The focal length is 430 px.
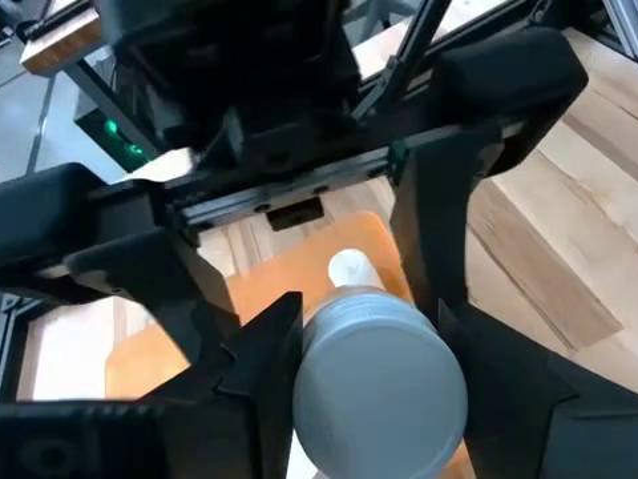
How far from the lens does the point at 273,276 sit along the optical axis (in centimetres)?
39.6

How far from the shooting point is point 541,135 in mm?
152

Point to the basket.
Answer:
[177,349]

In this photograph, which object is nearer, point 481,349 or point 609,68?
point 481,349

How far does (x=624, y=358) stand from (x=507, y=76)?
239 millimetres

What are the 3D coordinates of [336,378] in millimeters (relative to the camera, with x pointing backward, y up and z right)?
(-83, -27, 4)

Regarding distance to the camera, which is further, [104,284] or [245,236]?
[245,236]

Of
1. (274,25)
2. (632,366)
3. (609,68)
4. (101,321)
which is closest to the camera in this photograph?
(274,25)

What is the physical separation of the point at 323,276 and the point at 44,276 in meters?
0.254

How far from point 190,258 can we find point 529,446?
113mm

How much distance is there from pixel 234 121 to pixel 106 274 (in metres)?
0.060

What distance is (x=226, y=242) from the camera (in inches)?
19.03

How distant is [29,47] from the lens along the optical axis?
133.3 cm

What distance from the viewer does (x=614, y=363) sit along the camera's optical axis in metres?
0.273

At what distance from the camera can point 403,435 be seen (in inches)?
3.24

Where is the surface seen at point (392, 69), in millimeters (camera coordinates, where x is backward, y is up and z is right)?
(-450, 178, 78)

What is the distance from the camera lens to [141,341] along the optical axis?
37.9cm

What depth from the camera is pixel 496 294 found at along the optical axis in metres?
0.330
